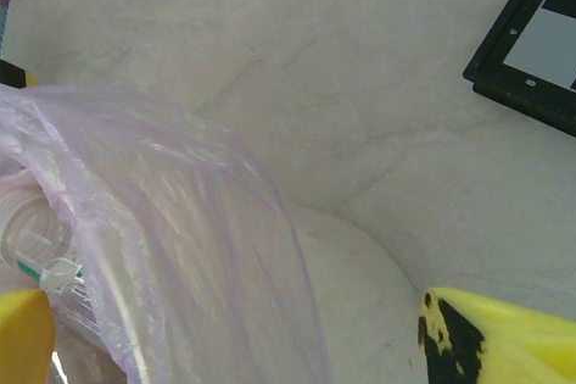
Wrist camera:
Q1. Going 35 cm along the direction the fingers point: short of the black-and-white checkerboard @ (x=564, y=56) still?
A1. No.

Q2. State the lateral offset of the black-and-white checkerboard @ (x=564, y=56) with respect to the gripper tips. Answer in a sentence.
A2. Compared with the fingertips, the black-and-white checkerboard @ (x=564, y=56) sits off to the side by 0.207 m to the right.

